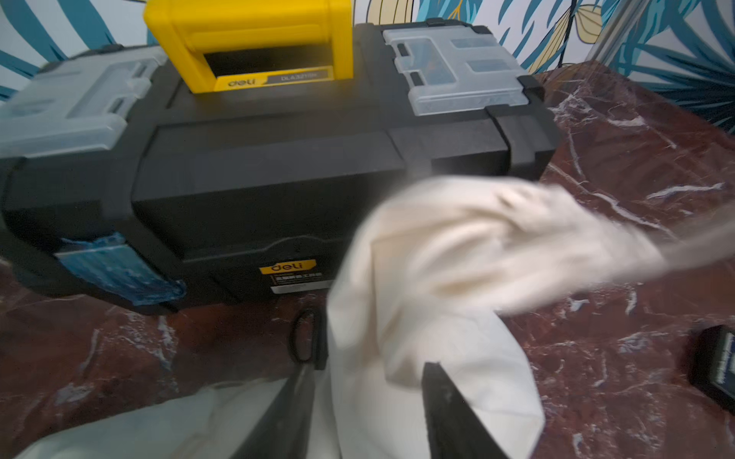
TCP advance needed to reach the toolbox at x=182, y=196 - 8.5 centimeters
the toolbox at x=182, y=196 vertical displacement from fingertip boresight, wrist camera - up: 3.4 centimeters
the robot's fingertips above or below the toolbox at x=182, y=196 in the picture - below
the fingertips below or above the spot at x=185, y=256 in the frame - below
